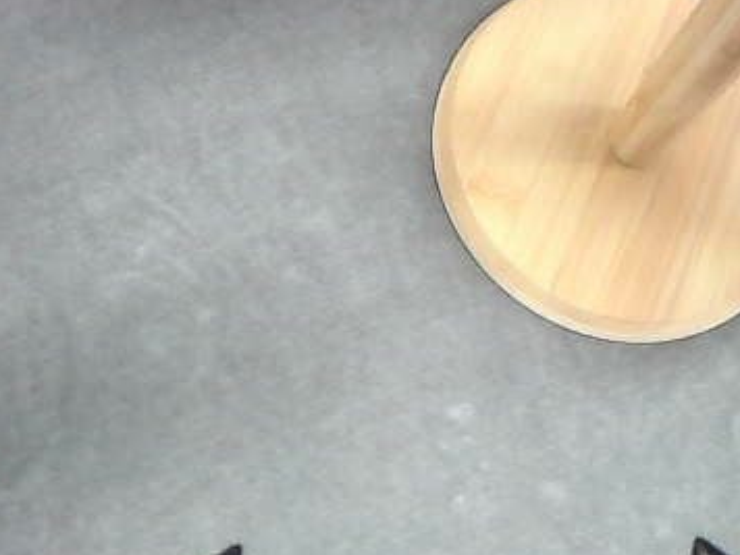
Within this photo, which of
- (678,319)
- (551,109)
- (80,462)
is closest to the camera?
(80,462)

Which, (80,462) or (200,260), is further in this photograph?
(200,260)

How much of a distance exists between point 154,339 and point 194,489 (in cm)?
5.5

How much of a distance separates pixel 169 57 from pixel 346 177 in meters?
0.08

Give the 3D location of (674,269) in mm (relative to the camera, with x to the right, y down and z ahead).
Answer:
(117, -4, 354)

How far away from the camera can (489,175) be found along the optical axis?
0.36m

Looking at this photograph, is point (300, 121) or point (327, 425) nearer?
point (327, 425)

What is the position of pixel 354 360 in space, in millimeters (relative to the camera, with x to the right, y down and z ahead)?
(-6, 30, 345)

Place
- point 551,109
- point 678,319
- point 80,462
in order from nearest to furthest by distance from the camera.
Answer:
point 80,462
point 678,319
point 551,109

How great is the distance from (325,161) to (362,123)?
0.02 meters

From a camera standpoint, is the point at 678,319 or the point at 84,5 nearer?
the point at 678,319

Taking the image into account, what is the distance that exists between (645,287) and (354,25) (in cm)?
15.6

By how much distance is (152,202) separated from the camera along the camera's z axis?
35.8 cm

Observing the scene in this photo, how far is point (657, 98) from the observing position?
12.84 inches

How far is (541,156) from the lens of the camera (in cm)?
36.4

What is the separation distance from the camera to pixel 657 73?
1.063 feet

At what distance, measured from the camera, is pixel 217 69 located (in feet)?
1.24

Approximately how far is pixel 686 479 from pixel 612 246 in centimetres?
9.3

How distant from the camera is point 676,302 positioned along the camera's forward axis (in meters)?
0.35

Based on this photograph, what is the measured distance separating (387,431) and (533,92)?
14.5 centimetres

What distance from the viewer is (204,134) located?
0.37m

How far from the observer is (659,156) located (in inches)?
14.46

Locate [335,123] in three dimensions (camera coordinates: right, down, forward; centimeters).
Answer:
(-1.3, -5.9, 37.4)
